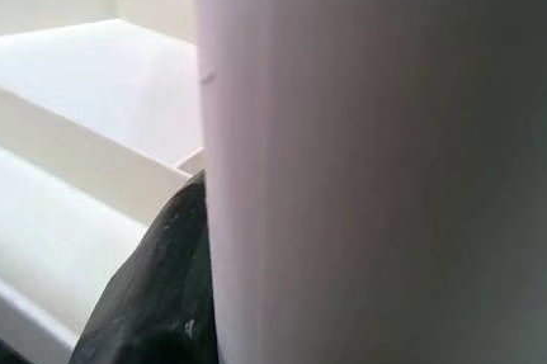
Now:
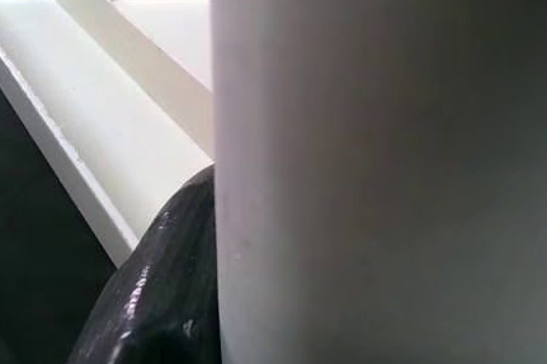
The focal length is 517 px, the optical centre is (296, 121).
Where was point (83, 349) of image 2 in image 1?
on the gripper
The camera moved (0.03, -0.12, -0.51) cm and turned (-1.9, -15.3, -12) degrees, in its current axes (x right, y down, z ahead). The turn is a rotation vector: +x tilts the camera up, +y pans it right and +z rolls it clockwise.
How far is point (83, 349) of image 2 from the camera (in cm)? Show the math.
Same point in image 1: it moves with the camera, so can't triangulate
Estimated depth ≈ 5.7 cm
